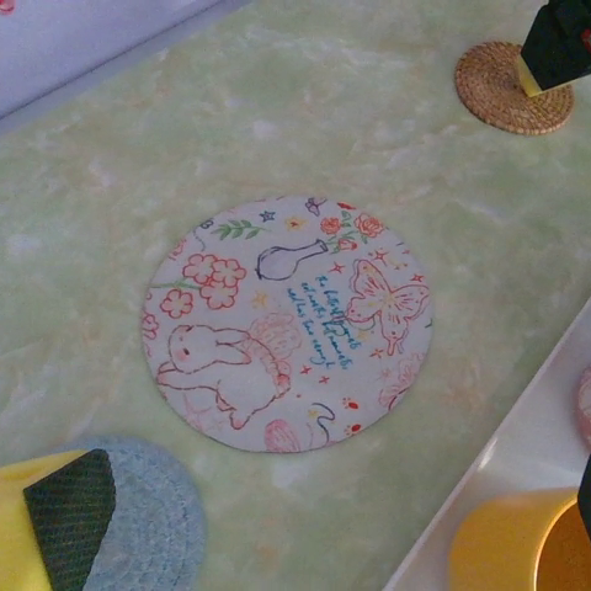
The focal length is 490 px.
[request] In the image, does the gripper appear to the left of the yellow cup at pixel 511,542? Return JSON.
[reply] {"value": true}
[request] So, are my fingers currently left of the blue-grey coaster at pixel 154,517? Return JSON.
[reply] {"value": false}
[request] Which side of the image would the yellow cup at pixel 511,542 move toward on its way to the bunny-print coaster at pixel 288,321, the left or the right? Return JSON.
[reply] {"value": "left"}
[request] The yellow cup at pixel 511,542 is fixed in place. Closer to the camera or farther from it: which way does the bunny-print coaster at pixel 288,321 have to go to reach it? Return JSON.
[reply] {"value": "closer"}
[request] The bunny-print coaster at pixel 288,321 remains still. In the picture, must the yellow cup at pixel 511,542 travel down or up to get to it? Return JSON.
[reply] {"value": "up"}
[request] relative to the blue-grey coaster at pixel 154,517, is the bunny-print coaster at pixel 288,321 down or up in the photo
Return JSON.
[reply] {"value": "up"}
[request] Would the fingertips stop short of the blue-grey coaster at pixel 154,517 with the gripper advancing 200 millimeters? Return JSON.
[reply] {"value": false}
